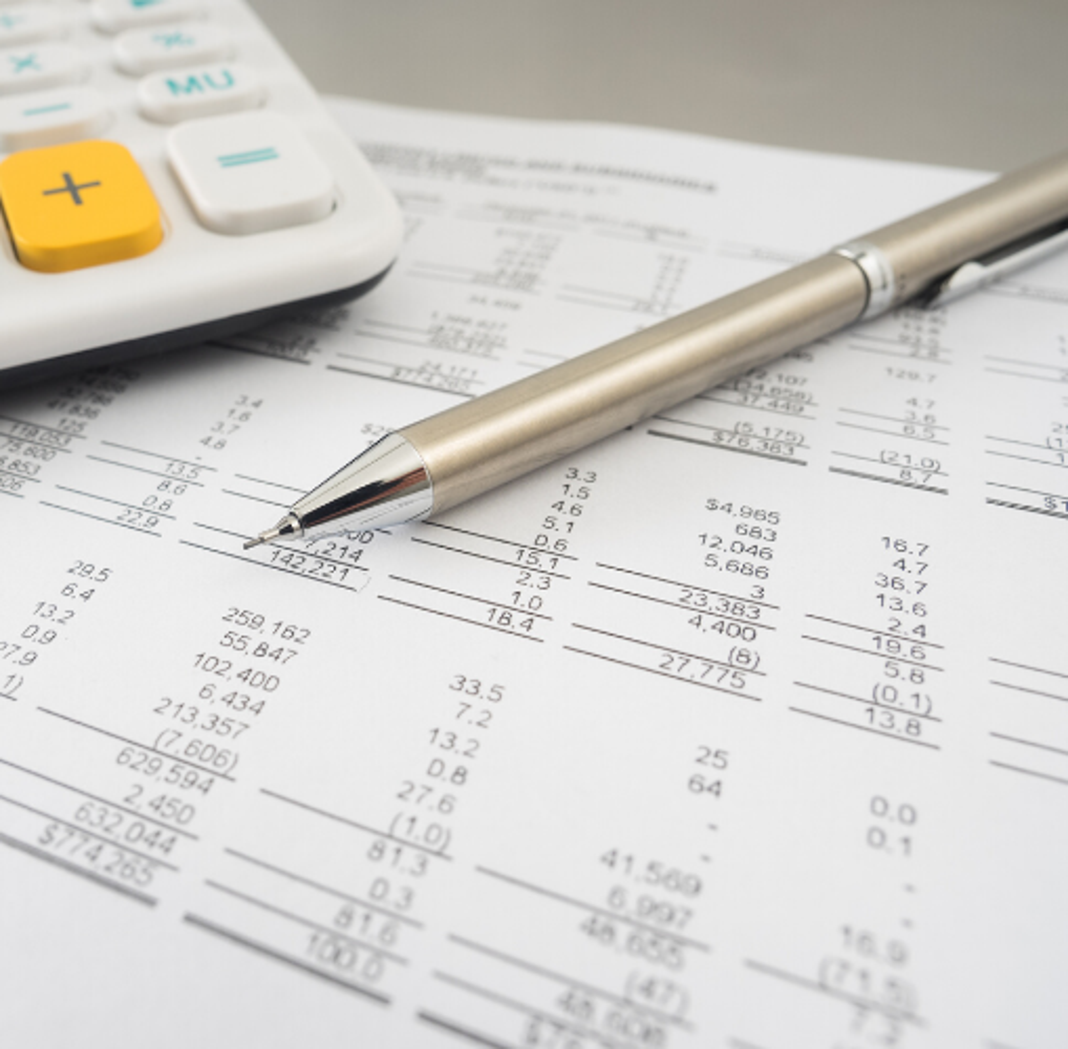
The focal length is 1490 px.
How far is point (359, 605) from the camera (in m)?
0.134
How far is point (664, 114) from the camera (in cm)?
20.7
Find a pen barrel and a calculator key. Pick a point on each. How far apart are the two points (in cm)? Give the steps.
Pen barrel: at (632, 378), depth ≈ 14.5 cm
Calculator key: at (250, 173), depth ≈ 15.3 cm
Gap in the image plane ≈ 4.4 cm
Depth gap = 15.3 − 14.5 = 0.8 cm
Total distance = √(gap in the image plane² + depth gap²) = √(4.4² + 0.8²) = 4.5 cm
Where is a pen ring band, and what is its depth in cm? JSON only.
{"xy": [871, 275], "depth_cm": 15.9}
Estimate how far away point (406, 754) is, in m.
0.125
